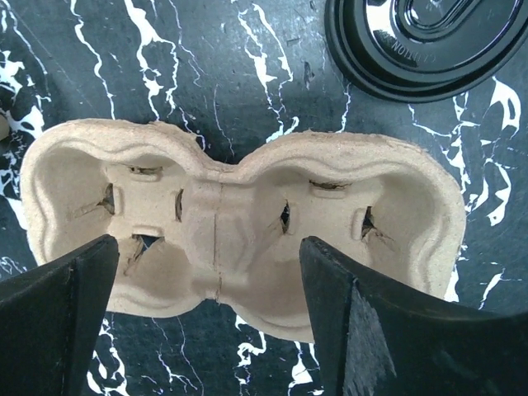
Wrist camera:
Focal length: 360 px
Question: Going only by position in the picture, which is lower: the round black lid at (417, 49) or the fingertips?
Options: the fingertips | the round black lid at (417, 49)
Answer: the fingertips

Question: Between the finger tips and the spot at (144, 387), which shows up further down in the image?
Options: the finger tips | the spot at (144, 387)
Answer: the spot at (144, 387)

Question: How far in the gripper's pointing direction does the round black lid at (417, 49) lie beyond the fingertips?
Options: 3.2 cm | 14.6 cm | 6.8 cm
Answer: 6.8 cm

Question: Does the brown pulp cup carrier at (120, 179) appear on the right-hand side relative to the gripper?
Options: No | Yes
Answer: No

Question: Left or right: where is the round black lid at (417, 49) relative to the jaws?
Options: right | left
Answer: right

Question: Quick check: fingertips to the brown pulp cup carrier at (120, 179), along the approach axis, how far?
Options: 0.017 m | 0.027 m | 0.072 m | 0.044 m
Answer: 0.072 m

